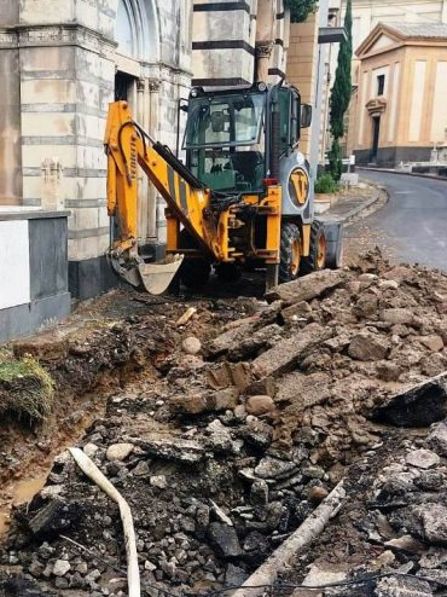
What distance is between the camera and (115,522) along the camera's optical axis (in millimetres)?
5987

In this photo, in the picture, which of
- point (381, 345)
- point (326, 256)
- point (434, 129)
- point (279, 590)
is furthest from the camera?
point (434, 129)

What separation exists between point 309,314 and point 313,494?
3.81 metres

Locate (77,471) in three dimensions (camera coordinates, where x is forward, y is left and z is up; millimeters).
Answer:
(6552, 1144, -1361)

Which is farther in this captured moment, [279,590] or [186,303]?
[186,303]

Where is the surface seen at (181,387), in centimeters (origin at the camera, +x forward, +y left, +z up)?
(922, 45, -97)

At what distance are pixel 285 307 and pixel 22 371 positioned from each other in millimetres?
3634

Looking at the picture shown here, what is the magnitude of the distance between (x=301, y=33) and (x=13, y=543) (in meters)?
28.1

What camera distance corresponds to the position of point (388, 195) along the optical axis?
3426 cm

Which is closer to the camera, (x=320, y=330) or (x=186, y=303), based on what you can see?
(x=320, y=330)

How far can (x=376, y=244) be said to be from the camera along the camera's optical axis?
68.7 feet

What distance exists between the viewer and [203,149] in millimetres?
12885

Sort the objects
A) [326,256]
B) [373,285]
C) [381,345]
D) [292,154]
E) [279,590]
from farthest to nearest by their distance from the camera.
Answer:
1. [326,256]
2. [292,154]
3. [373,285]
4. [381,345]
5. [279,590]

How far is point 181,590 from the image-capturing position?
5396 millimetres

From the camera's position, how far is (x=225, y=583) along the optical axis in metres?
5.63

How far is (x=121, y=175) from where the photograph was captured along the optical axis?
35.5 feet

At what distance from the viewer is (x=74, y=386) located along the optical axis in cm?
911

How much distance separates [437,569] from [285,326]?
5.46 meters

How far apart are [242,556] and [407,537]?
1.22 meters

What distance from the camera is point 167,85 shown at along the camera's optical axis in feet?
54.8

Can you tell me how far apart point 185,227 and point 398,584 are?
27.8 ft

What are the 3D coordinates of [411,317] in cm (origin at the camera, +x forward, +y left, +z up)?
(999, -213, -23)
